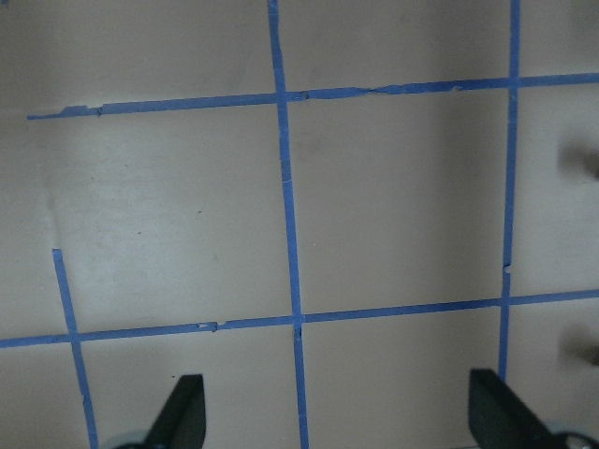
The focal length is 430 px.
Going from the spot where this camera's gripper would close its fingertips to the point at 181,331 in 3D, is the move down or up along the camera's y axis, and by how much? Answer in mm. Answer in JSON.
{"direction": "down", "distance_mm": 62}

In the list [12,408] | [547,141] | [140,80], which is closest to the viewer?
[140,80]

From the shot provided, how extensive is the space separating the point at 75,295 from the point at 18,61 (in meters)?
0.240

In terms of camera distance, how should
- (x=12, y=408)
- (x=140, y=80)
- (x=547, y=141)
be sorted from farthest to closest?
1. (x=12, y=408)
2. (x=547, y=141)
3. (x=140, y=80)

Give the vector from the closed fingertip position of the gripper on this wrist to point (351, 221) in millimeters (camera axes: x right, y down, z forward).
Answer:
(39, -60, 304)

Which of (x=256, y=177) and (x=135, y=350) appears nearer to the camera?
(x=256, y=177)

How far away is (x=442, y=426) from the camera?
528 mm

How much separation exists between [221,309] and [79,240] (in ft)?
0.541

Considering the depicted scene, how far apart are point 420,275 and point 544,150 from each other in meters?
0.186

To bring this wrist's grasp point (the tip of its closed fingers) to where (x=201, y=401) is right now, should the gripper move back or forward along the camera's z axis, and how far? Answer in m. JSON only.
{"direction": "back", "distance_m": 0.018}

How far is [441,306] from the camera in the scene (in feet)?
1.616

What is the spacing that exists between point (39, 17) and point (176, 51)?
0.422ft

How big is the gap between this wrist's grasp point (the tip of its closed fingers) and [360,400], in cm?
39.0

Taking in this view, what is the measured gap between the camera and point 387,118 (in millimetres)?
442

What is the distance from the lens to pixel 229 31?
1.362ft

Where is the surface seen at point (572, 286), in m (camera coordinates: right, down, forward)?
(0.307, 0.075, 0.496)

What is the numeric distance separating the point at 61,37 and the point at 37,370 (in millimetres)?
355

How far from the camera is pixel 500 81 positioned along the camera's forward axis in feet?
1.444

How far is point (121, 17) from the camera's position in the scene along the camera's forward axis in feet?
1.334

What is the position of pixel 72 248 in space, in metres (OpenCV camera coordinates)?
(-0.243, 0.028, 0.452)

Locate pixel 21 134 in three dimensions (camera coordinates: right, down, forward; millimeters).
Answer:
(-280, -86, 424)

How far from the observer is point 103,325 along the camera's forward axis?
47.3 centimetres

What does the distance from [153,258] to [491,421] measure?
398 mm

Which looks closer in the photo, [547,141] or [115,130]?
[115,130]

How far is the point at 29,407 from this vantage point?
0.490 m

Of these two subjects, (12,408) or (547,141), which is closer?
(547,141)

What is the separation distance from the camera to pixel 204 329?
482 mm
